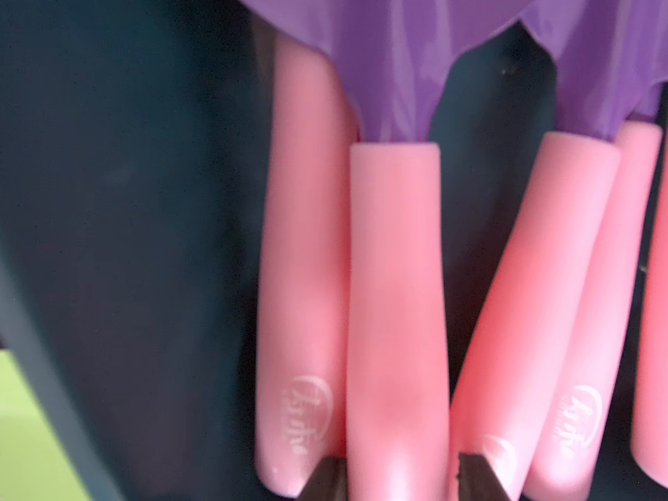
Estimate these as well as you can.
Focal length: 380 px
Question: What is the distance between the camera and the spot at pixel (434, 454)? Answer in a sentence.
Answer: The camera sees the spot at pixel (434, 454) at a depth of 0.076 meters.

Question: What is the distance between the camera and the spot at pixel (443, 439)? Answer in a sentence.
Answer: The camera sees the spot at pixel (443, 439) at a depth of 0.077 meters.

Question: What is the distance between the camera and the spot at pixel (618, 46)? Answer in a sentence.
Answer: The camera sees the spot at pixel (618, 46) at a depth of 0.073 meters.

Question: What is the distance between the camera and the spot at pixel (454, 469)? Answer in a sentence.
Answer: The camera sees the spot at pixel (454, 469) at a depth of 0.091 meters.

